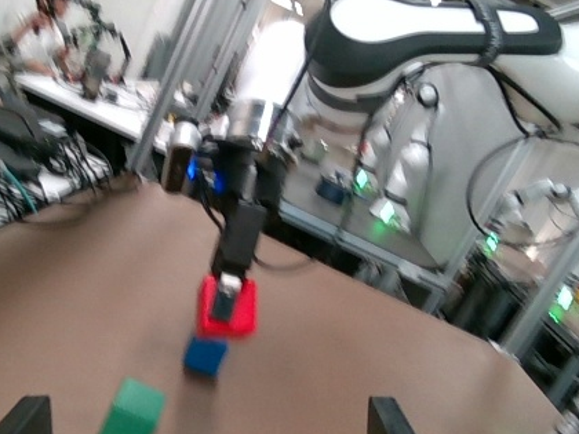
Q1. What's the camera depth reading for the spot at pixel [247, 365]?
A1. 82.0 centimeters.

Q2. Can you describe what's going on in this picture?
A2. A white and black robot arm reaches down over a brown tabletop, holding a red block in its gripper just above a blue one, with a green block nearby. Behind it are more robot arms with green lights, metal frames and a cluttered bench. The view is tilted and a bit blurry.

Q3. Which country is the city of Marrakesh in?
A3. Marrakesh is in Morocco.

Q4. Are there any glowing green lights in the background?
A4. Yes, several green lights are glowing on the equipment in the background.

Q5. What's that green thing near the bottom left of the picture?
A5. A green block.

